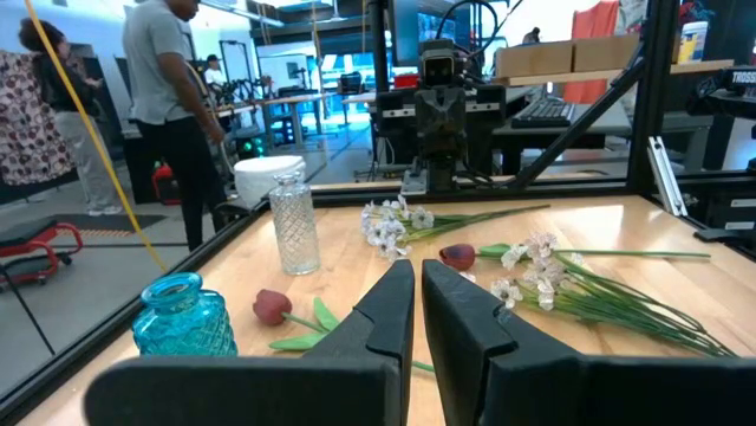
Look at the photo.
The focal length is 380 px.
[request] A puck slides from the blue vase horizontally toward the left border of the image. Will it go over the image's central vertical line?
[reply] no
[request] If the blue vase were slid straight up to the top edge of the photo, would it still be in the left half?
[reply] yes
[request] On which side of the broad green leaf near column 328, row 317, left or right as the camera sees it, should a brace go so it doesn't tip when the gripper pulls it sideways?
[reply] right
